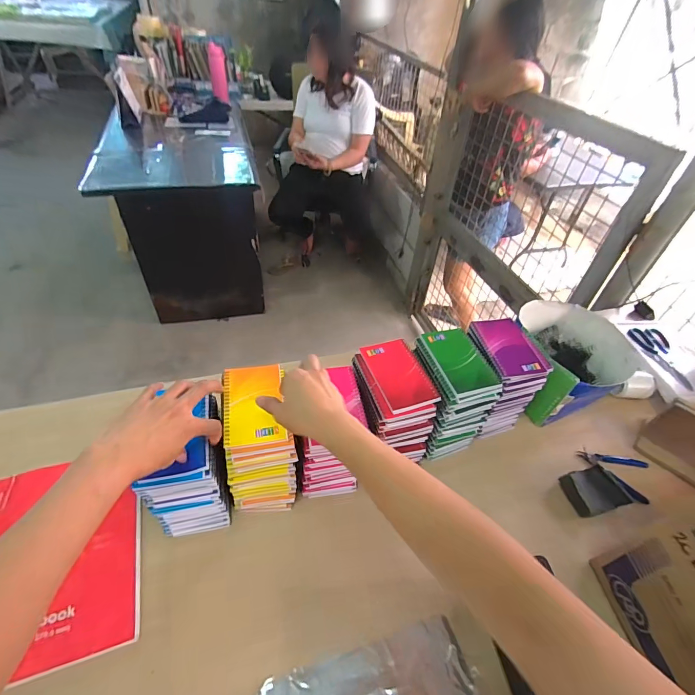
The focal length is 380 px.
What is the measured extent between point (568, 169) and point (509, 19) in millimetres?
733

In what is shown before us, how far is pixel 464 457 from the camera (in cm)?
76.3

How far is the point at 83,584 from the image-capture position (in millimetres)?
545

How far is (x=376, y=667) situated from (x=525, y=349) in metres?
0.545

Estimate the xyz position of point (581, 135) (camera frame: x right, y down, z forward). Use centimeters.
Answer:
(76.1, -68.8, 123.4)

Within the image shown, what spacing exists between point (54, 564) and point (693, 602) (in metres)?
0.670

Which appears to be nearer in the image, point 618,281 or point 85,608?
point 85,608

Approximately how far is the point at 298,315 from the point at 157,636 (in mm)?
2281

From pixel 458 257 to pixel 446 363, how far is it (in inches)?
61.33

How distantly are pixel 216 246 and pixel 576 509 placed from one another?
6.971 ft

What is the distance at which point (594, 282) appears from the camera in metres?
1.270

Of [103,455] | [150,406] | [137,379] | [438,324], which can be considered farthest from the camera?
[438,324]

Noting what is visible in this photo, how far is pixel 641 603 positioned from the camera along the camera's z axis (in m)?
0.519

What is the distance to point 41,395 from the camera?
6.219 feet

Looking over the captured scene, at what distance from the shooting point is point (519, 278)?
160.6 centimetres

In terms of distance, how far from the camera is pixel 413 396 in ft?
1.967

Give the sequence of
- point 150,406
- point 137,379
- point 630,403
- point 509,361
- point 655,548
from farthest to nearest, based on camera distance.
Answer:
point 137,379, point 630,403, point 509,361, point 655,548, point 150,406

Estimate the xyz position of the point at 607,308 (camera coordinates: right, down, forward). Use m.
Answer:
(0.841, -0.127, 1.232)

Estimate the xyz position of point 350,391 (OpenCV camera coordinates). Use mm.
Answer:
(5, 69, 594)

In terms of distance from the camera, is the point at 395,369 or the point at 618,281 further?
the point at 618,281

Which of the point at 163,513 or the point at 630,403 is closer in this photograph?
the point at 163,513

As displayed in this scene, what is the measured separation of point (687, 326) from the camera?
1.095m

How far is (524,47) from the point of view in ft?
5.064
